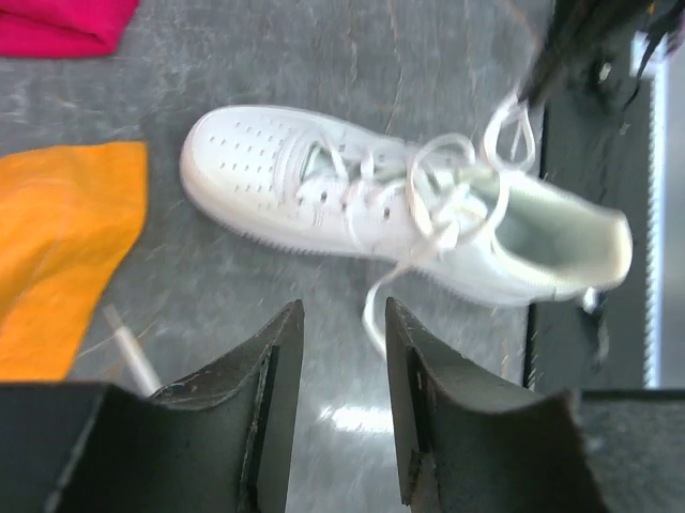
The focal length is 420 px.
**Should a rope on the red cloth at x=50, y=29 be pulled leftwards to centre it in the frame?**
no

**If this image were split down the middle into two tiles, which tile would hold the part of the red cloth at x=50, y=29, right or left?**
left

